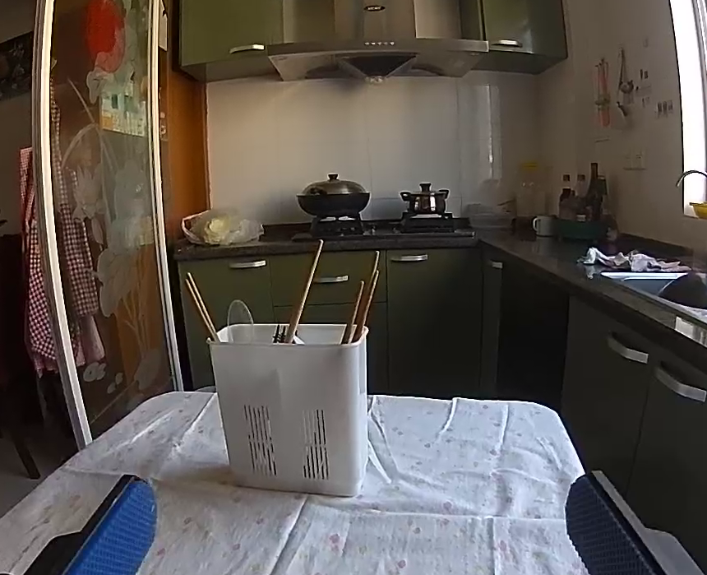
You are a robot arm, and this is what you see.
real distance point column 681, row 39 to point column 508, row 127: 48 in
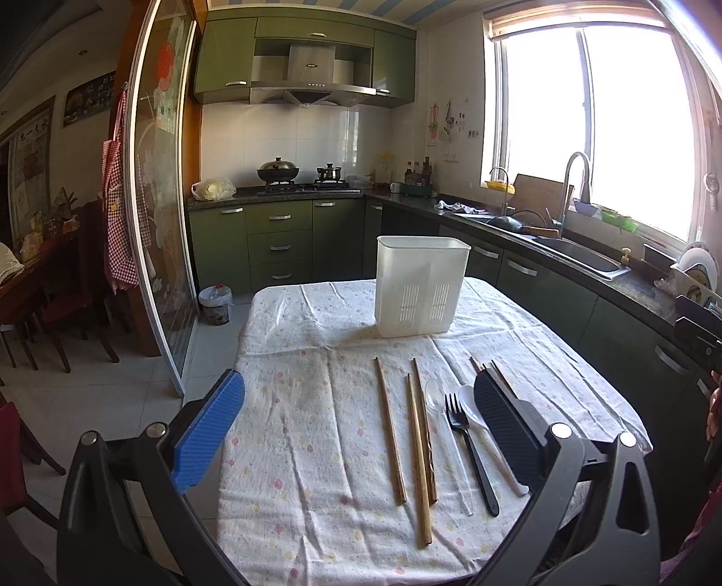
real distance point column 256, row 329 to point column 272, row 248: 61 in
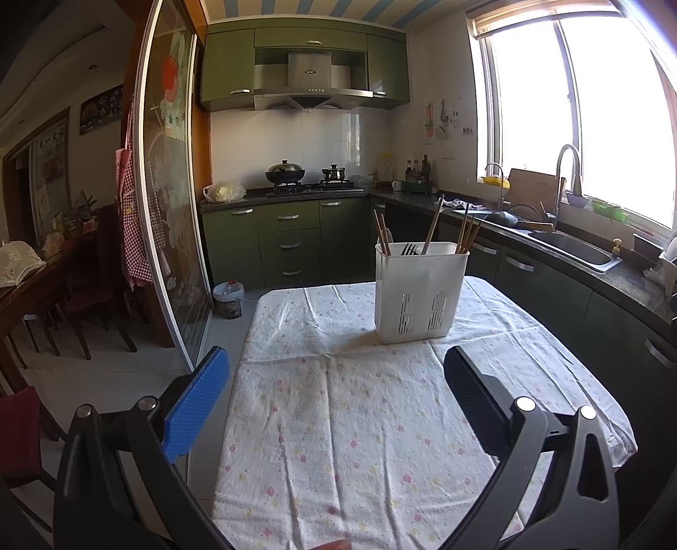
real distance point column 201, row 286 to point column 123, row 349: 31 in
